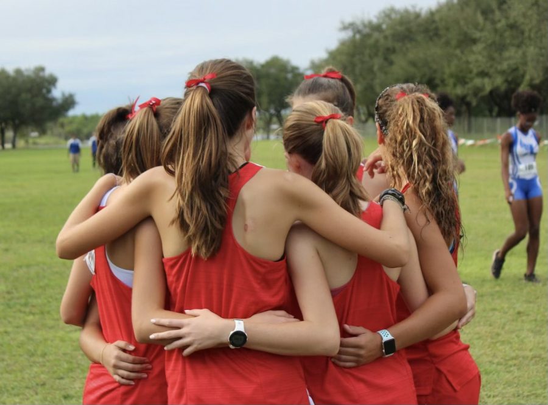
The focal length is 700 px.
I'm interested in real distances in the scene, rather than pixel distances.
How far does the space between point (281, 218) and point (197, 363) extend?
564 mm

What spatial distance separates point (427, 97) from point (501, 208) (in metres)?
13.8

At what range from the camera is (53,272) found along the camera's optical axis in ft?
32.3

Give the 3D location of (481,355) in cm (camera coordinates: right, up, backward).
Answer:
(182, -134, -615)

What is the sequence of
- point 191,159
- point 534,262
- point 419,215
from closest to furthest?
point 191,159, point 419,215, point 534,262

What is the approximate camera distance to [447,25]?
5903 centimetres

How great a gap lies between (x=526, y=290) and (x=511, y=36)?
44362 mm

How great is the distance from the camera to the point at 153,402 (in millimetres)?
2619

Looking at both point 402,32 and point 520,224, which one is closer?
point 520,224

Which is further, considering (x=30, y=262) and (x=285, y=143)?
(x=30, y=262)

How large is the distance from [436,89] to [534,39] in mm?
18226

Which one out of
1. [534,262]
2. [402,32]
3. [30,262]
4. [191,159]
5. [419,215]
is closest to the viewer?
[191,159]

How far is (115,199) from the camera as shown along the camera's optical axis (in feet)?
8.18

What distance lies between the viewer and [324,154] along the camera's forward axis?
2.51 meters

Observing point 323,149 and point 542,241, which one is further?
point 542,241

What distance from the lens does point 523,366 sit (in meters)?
5.85

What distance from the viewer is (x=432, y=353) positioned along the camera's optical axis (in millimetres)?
2775

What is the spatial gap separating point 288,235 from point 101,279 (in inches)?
29.8

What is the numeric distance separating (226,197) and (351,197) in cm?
49

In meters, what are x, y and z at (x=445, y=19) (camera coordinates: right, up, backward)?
(14.30, 15.29, -58.53)

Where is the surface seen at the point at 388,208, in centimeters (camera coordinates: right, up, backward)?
(42, -2, -256)

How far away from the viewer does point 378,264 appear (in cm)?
248

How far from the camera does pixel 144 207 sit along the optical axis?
7.85 feet
